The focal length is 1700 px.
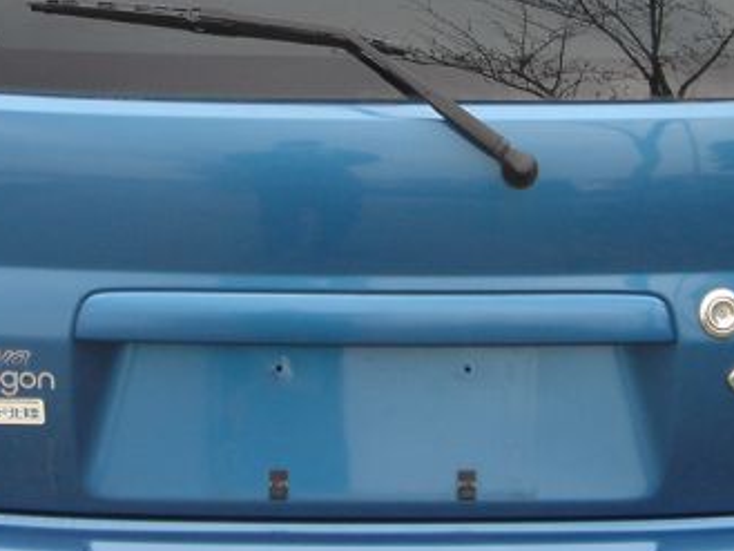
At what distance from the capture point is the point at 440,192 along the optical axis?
7.30 feet

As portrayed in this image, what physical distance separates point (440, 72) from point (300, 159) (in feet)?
0.73

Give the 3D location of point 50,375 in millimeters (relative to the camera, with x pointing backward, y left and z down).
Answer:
(-2263, 421, 133)

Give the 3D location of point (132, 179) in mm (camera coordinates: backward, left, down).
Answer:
(-2219, 308, -126)

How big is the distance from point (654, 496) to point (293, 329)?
549 millimetres

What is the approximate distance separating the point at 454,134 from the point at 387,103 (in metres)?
0.10

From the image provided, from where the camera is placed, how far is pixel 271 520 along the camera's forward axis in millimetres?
2317

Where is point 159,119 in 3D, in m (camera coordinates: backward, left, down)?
(-2.21, 0.27, -0.20)

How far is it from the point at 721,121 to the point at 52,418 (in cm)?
98

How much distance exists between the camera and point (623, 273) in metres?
2.26

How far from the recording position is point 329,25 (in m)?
2.25

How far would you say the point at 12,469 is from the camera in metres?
2.32

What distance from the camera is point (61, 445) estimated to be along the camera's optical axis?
2290 mm

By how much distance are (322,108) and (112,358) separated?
0.44 meters

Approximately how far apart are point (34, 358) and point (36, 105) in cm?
33

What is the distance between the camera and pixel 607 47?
2.28 m

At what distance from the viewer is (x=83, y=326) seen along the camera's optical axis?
2.24 m

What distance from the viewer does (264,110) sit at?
2216 millimetres
